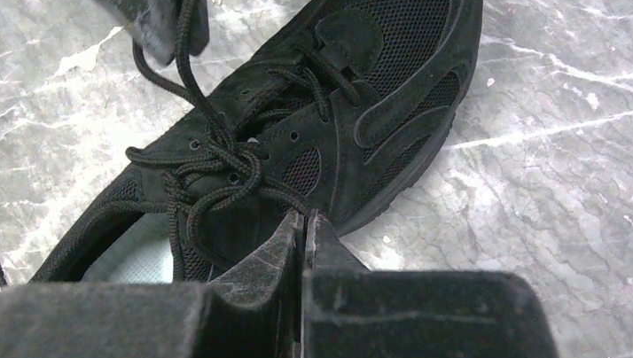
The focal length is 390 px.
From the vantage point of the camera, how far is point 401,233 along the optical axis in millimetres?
223

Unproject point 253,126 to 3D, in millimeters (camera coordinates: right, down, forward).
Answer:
(-25, -21, 154)

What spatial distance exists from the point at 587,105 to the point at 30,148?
361mm

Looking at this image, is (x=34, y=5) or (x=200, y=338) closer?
(x=200, y=338)

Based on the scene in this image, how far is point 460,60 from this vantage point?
17.4 centimetres

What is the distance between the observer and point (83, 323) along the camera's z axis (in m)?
0.033

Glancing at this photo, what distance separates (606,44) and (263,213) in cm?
20.6

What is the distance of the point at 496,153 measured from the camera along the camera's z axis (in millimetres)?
214

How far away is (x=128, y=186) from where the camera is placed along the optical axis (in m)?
0.154

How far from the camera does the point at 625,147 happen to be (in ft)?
0.658

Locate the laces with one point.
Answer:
(208, 168)

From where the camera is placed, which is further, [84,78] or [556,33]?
[84,78]

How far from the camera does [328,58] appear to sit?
0.528 feet

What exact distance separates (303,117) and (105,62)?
18.8 cm

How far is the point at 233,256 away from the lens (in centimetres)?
15.6

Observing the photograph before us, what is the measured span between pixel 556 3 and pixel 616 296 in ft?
0.535

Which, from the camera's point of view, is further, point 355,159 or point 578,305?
point 578,305

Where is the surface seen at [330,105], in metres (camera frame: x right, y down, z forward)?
(0.006, -0.031, 0.159)
